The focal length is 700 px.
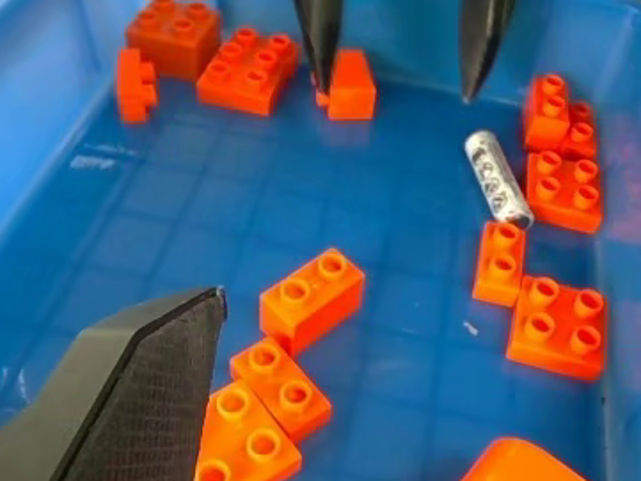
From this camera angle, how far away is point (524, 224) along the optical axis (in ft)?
0.815

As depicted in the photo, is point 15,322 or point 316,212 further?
point 316,212

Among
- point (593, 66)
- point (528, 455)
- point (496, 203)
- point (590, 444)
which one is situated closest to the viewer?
point (528, 455)

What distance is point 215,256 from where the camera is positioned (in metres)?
0.240

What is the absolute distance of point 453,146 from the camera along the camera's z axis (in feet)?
0.933

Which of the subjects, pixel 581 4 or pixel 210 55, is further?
pixel 210 55

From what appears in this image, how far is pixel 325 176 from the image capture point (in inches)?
10.57

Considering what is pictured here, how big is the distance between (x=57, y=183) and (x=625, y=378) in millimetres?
202

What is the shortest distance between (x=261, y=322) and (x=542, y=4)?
0.174 meters

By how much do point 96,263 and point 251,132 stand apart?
8.3 centimetres

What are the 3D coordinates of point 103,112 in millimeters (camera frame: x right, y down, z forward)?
(-84, -50, 285)

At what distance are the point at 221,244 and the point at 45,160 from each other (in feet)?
0.237

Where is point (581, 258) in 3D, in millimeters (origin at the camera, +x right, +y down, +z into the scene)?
(96, 7, 247)

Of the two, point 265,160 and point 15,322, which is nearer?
point 15,322

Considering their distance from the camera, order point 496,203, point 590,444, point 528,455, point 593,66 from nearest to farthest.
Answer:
1. point 528,455
2. point 590,444
3. point 496,203
4. point 593,66

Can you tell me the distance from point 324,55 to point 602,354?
0.140 meters

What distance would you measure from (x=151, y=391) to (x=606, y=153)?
23.8 centimetres

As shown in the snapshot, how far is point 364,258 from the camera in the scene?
243 mm

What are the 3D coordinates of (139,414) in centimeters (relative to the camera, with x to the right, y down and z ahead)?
(-1.8, 1.8, 7.2)

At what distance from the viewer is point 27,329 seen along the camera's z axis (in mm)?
218

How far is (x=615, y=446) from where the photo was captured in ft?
0.635

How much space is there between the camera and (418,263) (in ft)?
0.794

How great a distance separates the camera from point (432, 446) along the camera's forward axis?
0.197 m
